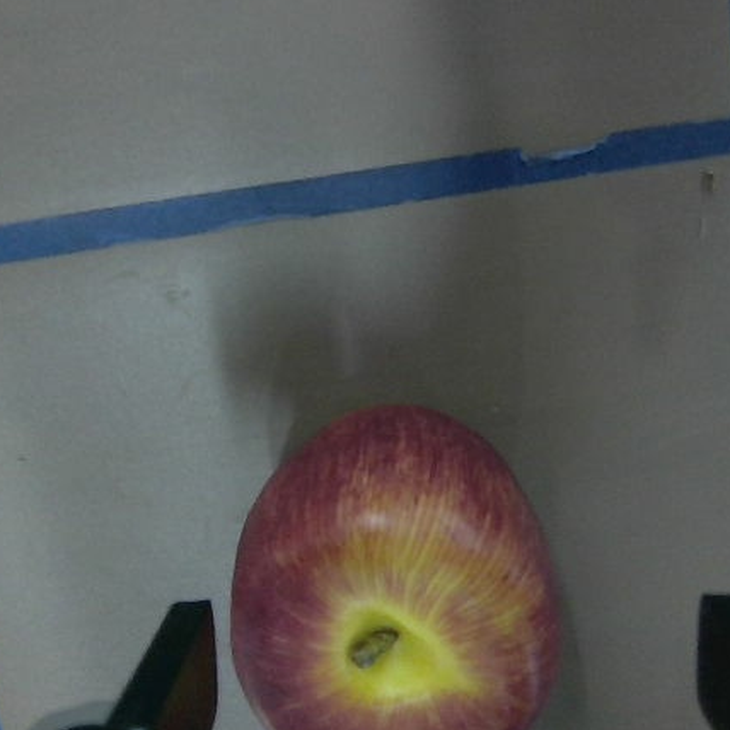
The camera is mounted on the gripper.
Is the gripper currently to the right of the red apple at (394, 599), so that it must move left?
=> yes
